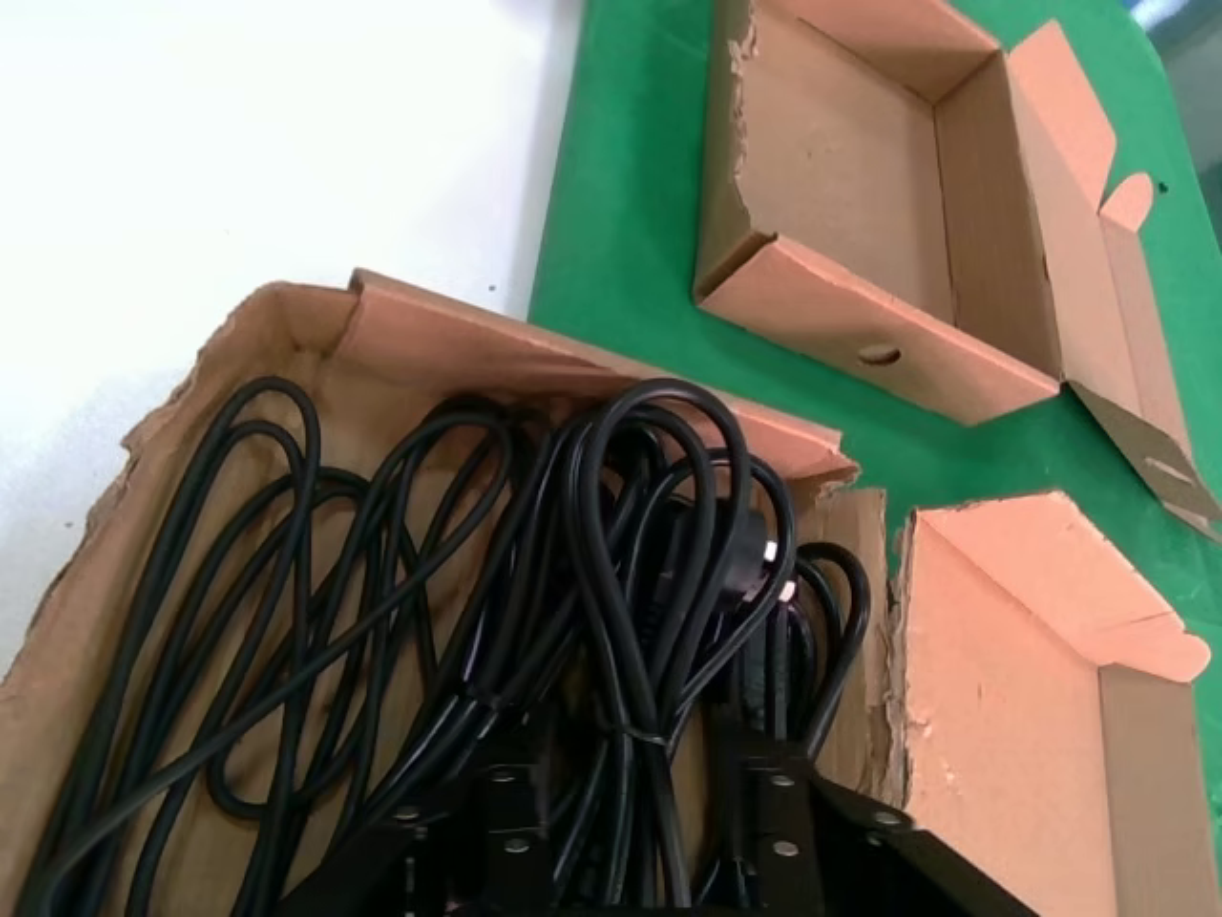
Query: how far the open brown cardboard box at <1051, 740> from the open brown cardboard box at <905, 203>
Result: 29.6 cm.
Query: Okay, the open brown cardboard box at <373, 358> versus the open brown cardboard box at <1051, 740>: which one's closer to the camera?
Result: The open brown cardboard box at <373, 358>.
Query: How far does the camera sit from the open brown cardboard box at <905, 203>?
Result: 43.6 cm.
